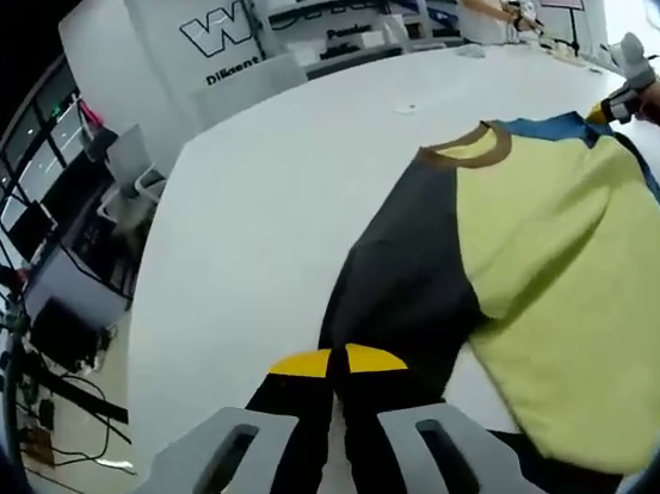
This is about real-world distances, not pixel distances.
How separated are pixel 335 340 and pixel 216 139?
2.192ft

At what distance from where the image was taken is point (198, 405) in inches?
5.62

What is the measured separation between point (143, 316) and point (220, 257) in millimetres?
122

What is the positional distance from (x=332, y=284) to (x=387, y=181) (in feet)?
0.41

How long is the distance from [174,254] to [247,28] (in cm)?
247.8

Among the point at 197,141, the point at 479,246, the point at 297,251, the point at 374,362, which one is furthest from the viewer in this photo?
the point at 197,141

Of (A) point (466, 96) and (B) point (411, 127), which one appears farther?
(A) point (466, 96)

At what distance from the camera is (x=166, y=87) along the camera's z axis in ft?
5.07

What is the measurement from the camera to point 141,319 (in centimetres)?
22.1

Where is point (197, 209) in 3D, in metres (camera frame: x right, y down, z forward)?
(-0.198, -0.054, 0.338)

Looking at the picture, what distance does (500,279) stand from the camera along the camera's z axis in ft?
0.43

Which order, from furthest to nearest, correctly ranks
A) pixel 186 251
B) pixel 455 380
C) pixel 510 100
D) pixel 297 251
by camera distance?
1. pixel 510 100
2. pixel 186 251
3. pixel 297 251
4. pixel 455 380

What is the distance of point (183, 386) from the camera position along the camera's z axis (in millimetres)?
156

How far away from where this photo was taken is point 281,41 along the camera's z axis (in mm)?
1787

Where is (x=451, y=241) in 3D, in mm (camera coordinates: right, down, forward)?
(88, -3, 168)

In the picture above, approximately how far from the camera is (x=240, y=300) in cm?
20.0

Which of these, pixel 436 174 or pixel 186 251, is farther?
pixel 186 251

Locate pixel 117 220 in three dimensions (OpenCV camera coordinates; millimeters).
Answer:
(-1604, -177, 1401)

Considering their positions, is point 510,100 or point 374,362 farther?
point 510,100

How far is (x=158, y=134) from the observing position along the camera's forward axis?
1.66 metres

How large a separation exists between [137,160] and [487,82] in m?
2.06

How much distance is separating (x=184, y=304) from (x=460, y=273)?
9.42 inches

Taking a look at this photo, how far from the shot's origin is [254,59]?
5.975 feet
